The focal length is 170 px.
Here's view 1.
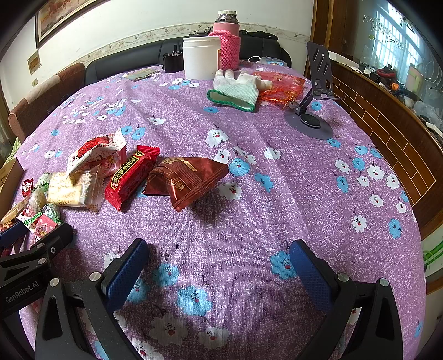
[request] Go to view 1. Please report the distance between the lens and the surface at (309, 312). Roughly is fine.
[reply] Roughly 3 inches.
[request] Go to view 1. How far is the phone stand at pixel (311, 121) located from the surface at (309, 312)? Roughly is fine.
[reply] Roughly 9 inches.
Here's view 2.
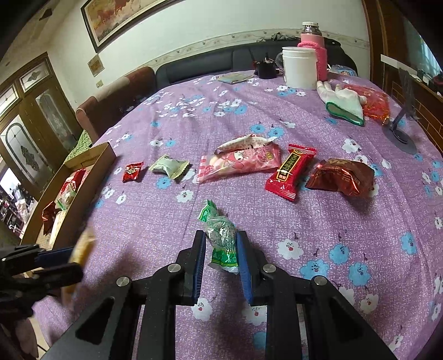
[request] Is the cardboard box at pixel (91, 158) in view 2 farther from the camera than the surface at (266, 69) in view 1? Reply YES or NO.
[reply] NO.
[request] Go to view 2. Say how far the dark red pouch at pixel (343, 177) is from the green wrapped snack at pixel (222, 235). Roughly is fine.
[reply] Roughly 4 inches.
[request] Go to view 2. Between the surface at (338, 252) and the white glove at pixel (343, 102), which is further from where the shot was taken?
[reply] The white glove at pixel (343, 102).
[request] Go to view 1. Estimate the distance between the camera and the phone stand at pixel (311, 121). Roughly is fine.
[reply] Roughly 8 inches.
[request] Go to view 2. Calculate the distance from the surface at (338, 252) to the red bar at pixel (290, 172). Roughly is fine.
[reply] Roughly 3 inches.
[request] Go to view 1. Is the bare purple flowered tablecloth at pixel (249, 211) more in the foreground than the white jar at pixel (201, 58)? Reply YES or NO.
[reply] YES.
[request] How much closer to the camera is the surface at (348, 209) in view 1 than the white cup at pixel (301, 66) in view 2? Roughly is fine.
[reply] 5 inches.
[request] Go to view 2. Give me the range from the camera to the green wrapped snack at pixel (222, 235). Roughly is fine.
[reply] Roughly 5 inches.
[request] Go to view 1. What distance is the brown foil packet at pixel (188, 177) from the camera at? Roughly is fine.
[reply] Roughly 4 inches.
